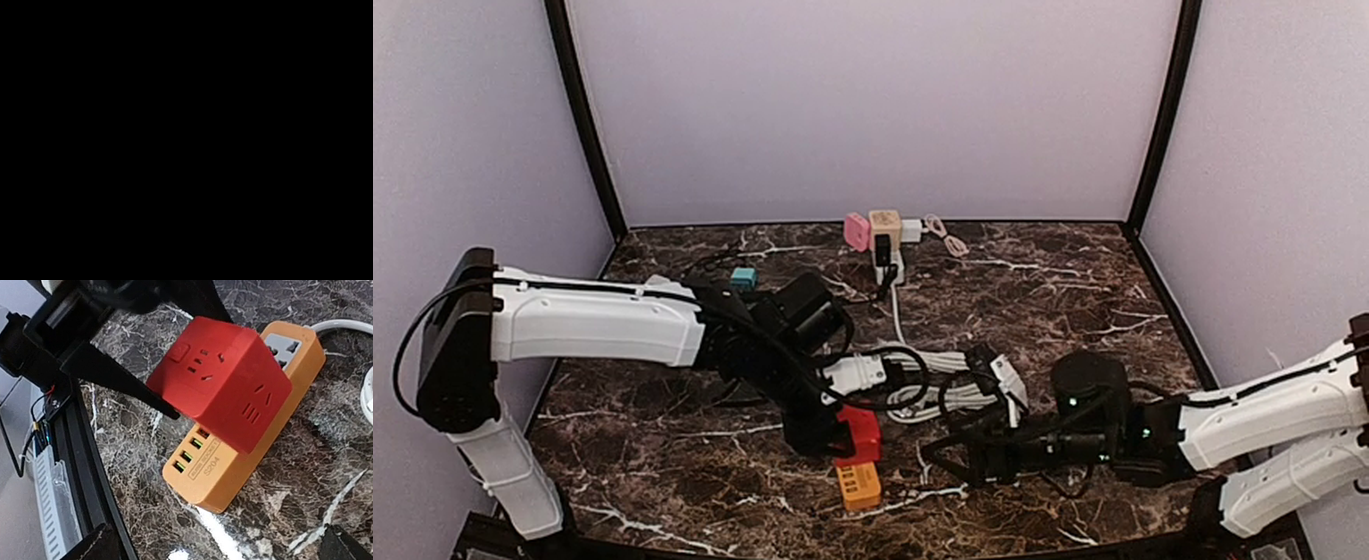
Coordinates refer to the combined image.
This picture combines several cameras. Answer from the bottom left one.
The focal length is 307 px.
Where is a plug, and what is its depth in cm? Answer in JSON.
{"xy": [220, 382], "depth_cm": 15.9}
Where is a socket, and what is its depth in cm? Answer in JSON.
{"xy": [237, 458], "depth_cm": 20.3}
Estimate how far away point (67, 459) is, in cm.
35.3
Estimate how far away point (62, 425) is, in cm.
40.8
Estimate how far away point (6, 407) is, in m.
0.596
